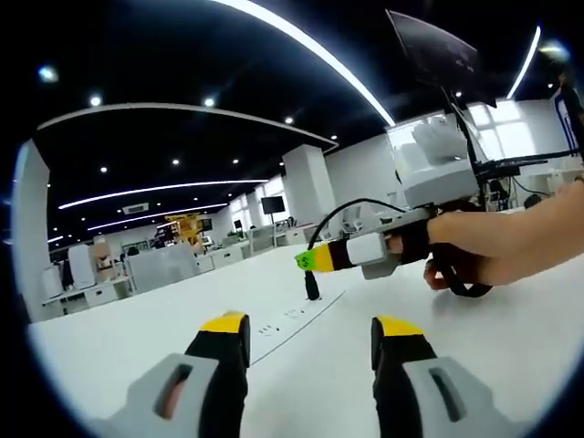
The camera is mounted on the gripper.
Operator: how about pixel (182, 184), is it farther than 2000 mm from the camera
Robot: yes
Operator: What depth does the camera see pixel (415, 95) at?
Robot: Approximately 2761 mm.
Operator: Of pixel (349, 374) and pixel (423, 314), which has the smaller depth?
Robot: It looks like pixel (349, 374) is nearer.
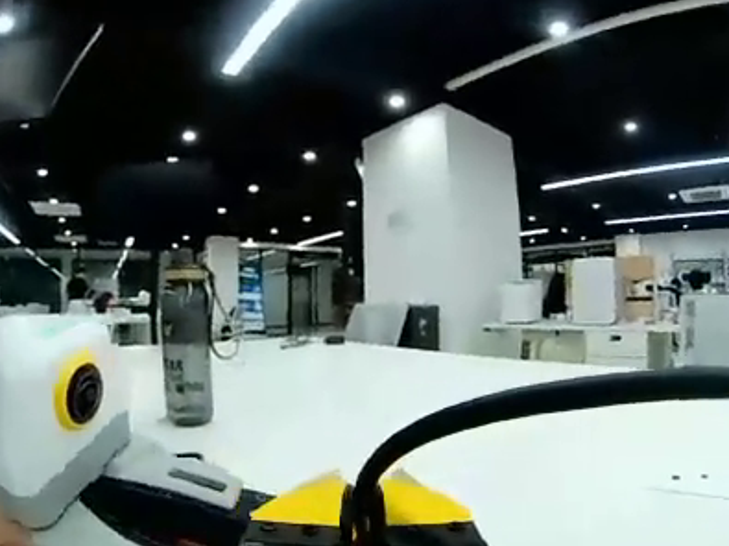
Operator: how about pixel (443, 305), is it farther than 2000 mm from the camera
Robot: yes
Operator: What depth does the camera see pixel (469, 307) at?
Robot: Approximately 2926 mm.
Operator: Of pixel (216, 144) and pixel (639, 65), which has the smaller depth?
Robot: It looks like pixel (639, 65) is nearer.
